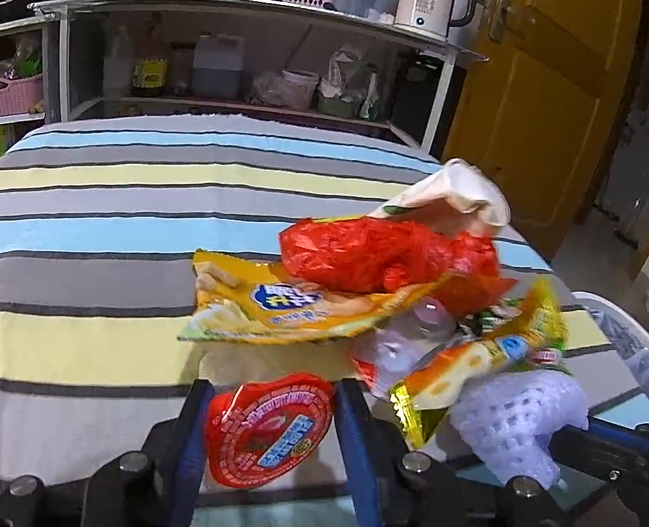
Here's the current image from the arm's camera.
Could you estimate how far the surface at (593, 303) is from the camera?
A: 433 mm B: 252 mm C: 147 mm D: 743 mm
A: 433 mm
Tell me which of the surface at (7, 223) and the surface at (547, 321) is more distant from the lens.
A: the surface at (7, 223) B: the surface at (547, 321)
A: the surface at (7, 223)
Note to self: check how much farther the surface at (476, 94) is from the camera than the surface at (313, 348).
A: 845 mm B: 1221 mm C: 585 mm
A: 845 mm
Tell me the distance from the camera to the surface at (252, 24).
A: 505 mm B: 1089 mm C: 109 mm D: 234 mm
B: 1089 mm
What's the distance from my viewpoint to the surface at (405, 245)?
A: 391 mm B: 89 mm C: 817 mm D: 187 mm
D: 187 mm
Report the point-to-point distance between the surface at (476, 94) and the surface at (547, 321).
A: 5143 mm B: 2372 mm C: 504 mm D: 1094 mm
D: 1094 mm
